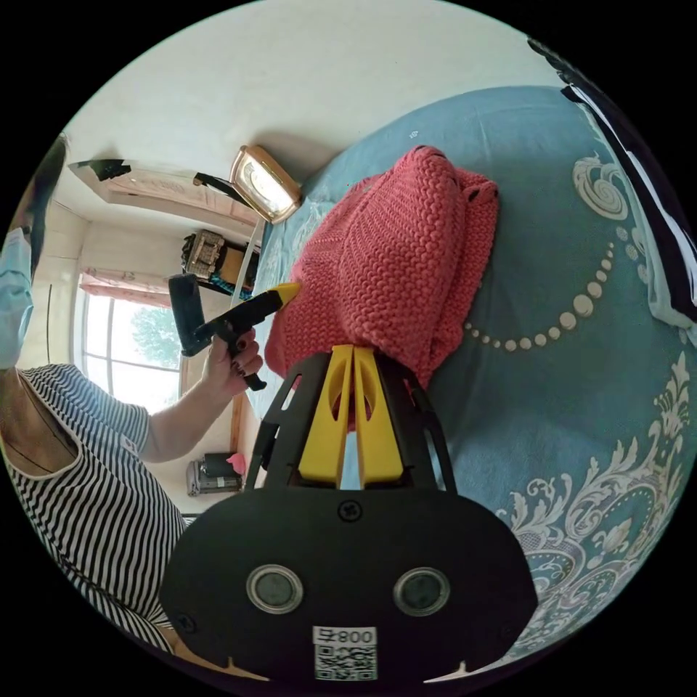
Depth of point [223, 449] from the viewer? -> 132.6 inches from the camera.
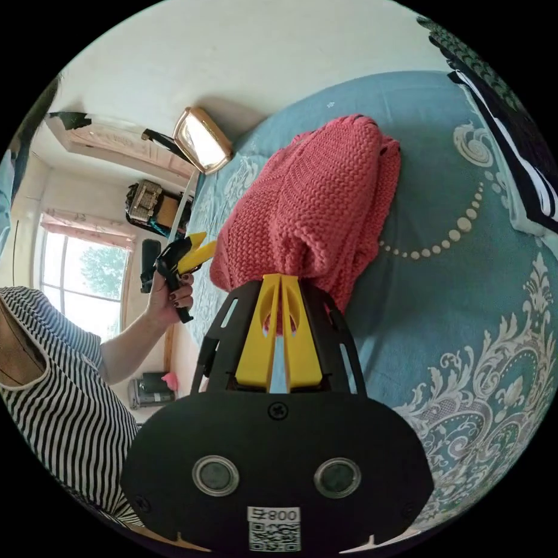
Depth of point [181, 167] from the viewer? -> 56.6 inches from the camera.
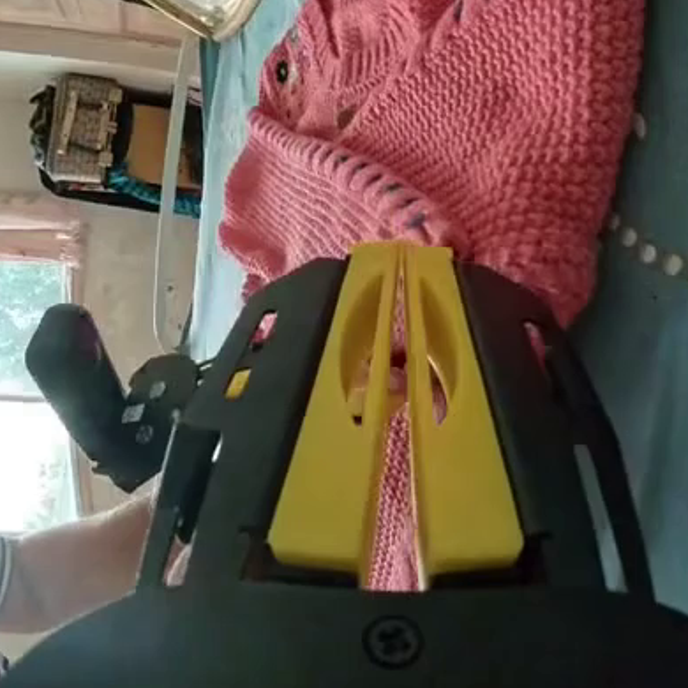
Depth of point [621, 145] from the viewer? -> 6.6 inches from the camera.
